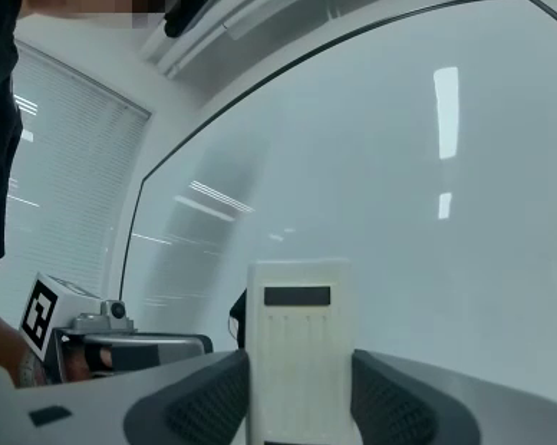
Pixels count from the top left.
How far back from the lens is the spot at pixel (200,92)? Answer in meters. 1.647 m
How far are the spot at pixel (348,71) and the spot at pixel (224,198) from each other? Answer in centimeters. 30.5 cm
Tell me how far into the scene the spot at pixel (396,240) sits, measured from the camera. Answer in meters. 0.190 m
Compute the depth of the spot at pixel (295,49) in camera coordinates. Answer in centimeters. 106.3 cm
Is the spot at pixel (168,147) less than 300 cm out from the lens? yes
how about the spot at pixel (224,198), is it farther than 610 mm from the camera no
